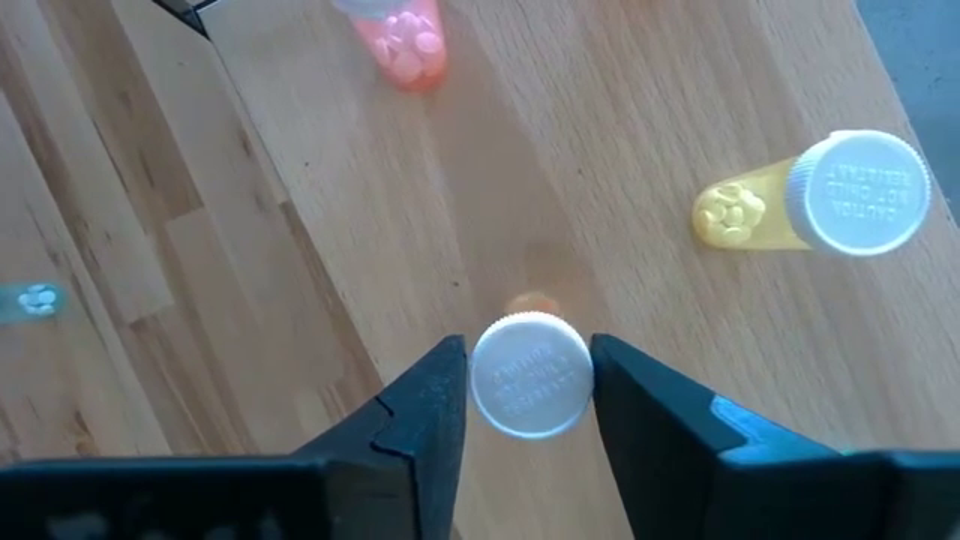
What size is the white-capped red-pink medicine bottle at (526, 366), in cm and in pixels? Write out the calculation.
Physical size ≈ 2.6 cm
Opposite edges: (488, 328), (579, 419)
Apparent size = √((579 − 488)² + (419 − 328)²) = 129 px
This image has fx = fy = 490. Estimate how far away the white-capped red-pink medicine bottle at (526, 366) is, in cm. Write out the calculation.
Depth = focal length × physical size / apparent size = 490 × 2.6 / 129 = 9.9 cm
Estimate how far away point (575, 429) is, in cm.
16.5
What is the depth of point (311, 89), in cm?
16.0
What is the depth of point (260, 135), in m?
0.16
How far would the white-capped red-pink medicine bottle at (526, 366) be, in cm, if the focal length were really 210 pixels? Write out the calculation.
Depth = focal length × physical size / apparent size = 210 × 2.6 / 129 = 4.2 cm
